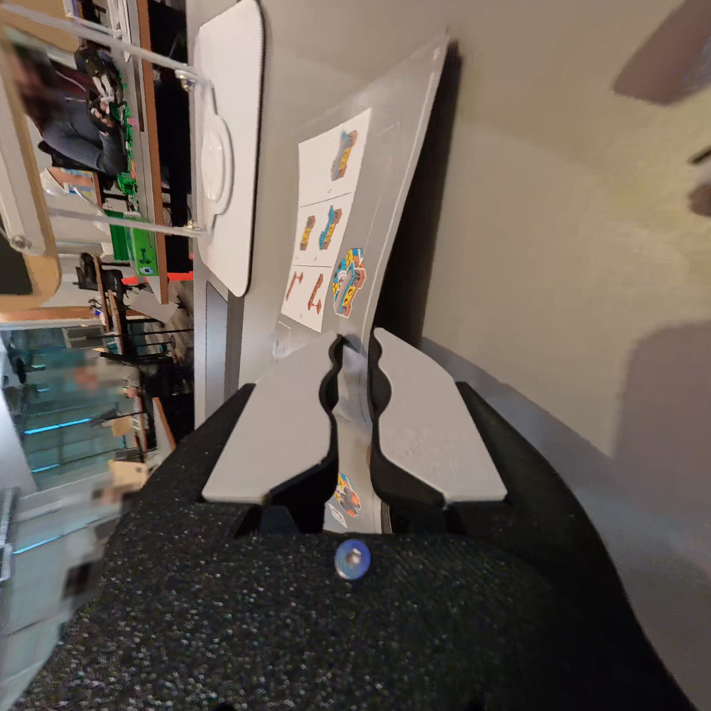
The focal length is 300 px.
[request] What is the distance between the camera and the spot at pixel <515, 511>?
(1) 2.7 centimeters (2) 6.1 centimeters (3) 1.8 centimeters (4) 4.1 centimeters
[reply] 2
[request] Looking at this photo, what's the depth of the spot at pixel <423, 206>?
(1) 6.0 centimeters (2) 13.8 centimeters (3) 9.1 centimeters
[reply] 2
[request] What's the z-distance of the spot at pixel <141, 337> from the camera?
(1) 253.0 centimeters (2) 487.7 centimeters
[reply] 2
